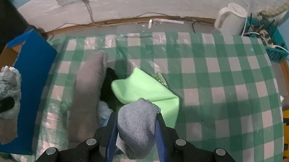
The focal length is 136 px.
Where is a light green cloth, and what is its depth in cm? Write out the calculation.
Location: (143, 87)
Edges: (118, 79), (179, 110)
Size in pixels = √((179 − 118)² + (110 − 79)²) = 68 px
Actual size ≈ 12.7 cm
Distance from the camera = focal length × actual size ÷ size in pixels = 136 × 12.7 ÷ 68 = 25.4 cm
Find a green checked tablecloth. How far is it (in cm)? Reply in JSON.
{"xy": [217, 77], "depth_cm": 25.5}
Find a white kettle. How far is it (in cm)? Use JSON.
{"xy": [232, 17], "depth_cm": 49.5}
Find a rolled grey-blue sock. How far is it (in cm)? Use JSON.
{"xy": [135, 125], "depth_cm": 10.8}
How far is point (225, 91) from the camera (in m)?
0.24
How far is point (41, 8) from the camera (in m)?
0.76
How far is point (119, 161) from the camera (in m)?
0.22
